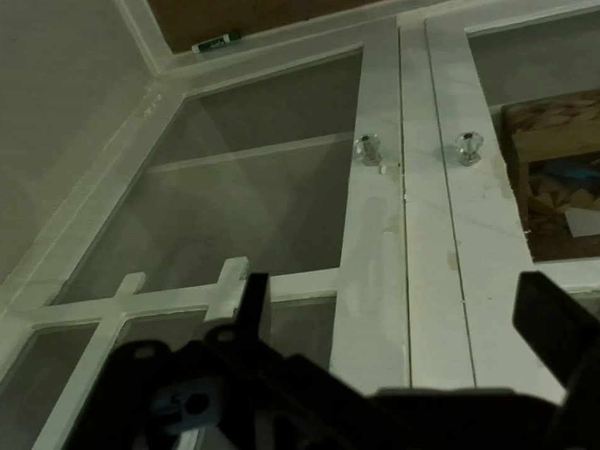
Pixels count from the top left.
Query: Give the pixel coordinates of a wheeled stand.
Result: I can't tell, because I don't see any wheeled stand.
Query: Distance of the wall-side knob from the lens?
Result: 50.5 cm
Query: Looking at this photo, would you say the surface at (589, 317) is nearer to the camera than the surface at (385, 43)?
Result: Yes
